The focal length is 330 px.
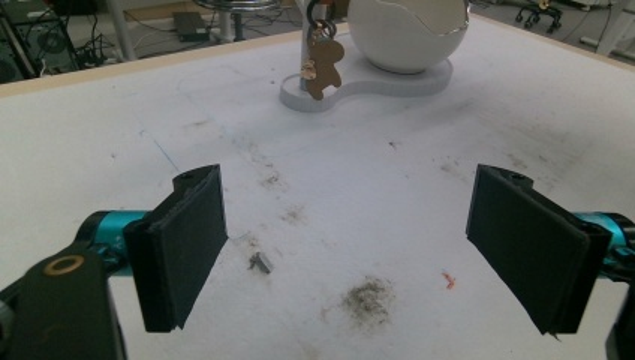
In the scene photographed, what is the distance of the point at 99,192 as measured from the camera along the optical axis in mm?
223

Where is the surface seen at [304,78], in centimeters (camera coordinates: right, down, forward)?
(-1.3, -9.9, 31.9)

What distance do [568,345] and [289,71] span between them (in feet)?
1.16

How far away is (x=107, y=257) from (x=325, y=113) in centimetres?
27.5

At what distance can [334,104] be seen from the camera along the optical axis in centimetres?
34.0

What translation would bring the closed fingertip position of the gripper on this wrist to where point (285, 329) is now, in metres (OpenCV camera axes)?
(-0.026, 0.070, 0.054)

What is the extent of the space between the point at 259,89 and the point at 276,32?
6.570 feet

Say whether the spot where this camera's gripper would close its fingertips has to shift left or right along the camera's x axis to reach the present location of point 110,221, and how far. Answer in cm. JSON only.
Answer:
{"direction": "left", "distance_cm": 5.9}

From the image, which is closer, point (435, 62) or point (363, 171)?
point (363, 171)

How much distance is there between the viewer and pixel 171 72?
36.1cm

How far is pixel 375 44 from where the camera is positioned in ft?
1.16

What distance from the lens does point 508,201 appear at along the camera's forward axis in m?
0.09

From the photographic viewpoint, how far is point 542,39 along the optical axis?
59.5 cm

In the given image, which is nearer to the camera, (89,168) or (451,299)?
(451,299)

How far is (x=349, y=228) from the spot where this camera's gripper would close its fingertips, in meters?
0.11

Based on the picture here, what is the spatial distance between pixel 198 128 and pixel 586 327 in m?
0.31

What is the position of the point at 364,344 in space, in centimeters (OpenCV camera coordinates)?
(2.4, 8.4, 16.6)

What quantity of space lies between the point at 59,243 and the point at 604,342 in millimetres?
315

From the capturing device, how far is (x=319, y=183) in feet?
0.82

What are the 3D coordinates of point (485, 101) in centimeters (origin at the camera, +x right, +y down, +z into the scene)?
(19.9, -9.3, 38.3)

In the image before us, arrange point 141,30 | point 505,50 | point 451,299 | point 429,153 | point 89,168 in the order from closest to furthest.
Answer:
point 451,299 → point 89,168 → point 429,153 → point 505,50 → point 141,30

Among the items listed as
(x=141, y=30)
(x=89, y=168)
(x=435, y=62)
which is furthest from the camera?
(x=141, y=30)

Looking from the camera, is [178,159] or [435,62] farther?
[435,62]

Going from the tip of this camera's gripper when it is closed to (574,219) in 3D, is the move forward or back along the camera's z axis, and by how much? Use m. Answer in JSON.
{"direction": "back", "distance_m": 0.043}

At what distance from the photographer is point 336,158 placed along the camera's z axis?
0.28 m

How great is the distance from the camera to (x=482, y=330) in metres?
0.18

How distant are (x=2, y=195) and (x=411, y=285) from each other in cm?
27.1
